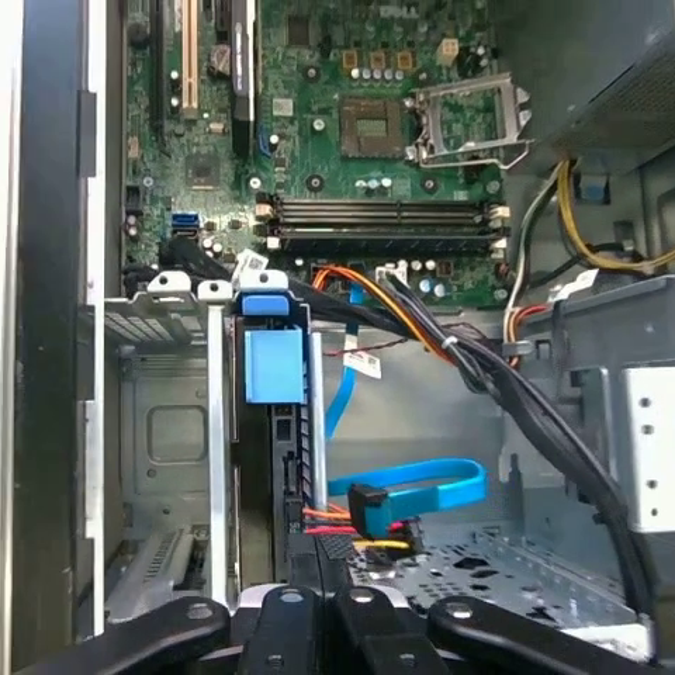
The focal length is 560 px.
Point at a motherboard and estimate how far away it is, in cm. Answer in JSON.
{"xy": [398, 139], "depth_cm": 36.2}
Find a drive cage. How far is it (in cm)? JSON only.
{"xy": [172, 301], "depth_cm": 21.6}
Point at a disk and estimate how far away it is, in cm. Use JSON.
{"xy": [272, 369], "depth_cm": 20.1}
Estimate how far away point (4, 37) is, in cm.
37.1
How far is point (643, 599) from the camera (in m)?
0.21
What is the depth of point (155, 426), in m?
0.35
